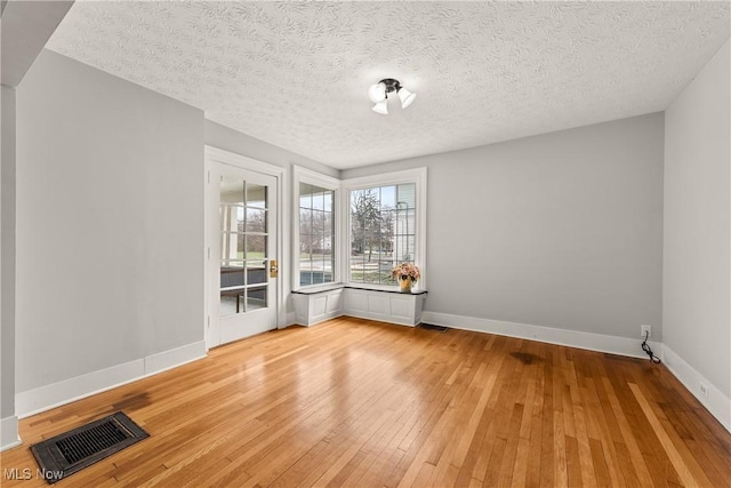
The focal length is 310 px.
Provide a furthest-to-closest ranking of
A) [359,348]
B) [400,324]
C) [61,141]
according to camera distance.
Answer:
[400,324]
[359,348]
[61,141]

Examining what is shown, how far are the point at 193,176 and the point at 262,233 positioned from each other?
120cm

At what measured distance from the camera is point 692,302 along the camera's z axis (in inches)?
104

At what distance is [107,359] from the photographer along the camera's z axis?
2.57 meters

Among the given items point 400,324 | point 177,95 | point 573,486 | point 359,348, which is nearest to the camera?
point 573,486

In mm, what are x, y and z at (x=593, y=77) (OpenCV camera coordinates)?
(1917, -1403, 2602)

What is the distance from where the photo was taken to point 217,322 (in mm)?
3623

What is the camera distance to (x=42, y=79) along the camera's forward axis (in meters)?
2.26

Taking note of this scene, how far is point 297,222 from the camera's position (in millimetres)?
4668

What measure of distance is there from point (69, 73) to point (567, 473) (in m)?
4.27

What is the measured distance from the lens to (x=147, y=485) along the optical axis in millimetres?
1555

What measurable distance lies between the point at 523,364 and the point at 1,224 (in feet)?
13.8

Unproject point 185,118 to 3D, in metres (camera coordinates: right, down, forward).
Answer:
(-1.82, -1.27, 3.13)

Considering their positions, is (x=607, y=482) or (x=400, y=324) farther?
(x=400, y=324)

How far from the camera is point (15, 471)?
1.64 metres

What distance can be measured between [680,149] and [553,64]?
5.37ft

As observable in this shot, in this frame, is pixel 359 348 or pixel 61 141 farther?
pixel 359 348

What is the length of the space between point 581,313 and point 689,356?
103 centimetres

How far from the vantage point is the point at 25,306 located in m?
2.18

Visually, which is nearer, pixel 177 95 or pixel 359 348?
pixel 177 95

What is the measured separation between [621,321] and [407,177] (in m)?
3.29

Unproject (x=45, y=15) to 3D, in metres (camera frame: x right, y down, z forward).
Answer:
(-1.45, -1.03, 1.40)

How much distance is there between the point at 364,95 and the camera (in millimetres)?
2930
